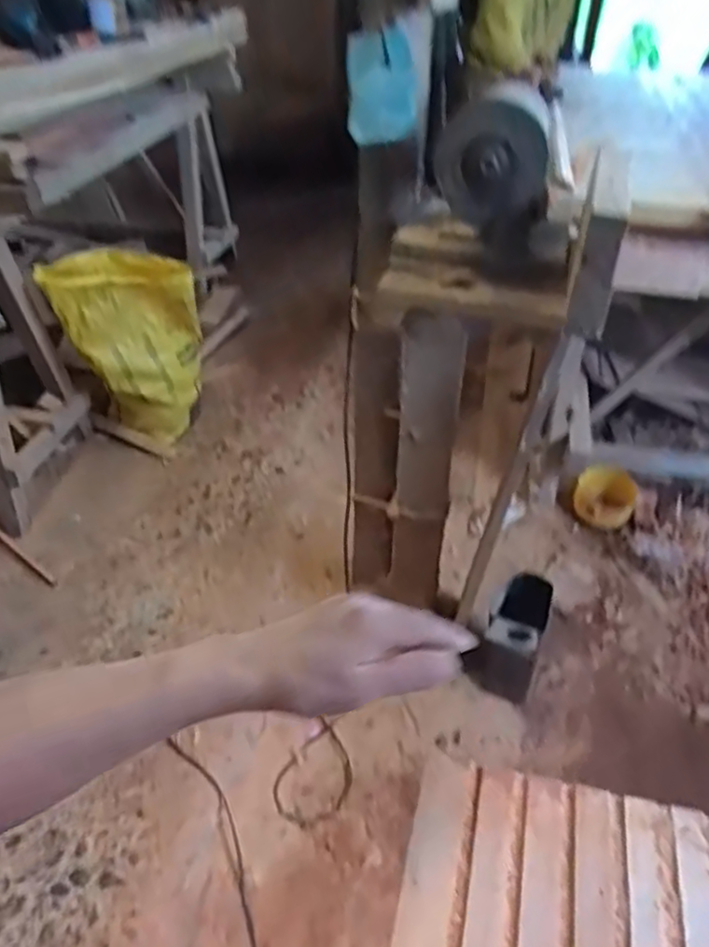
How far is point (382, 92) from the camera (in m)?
0.95
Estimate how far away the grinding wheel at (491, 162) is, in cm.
88.4
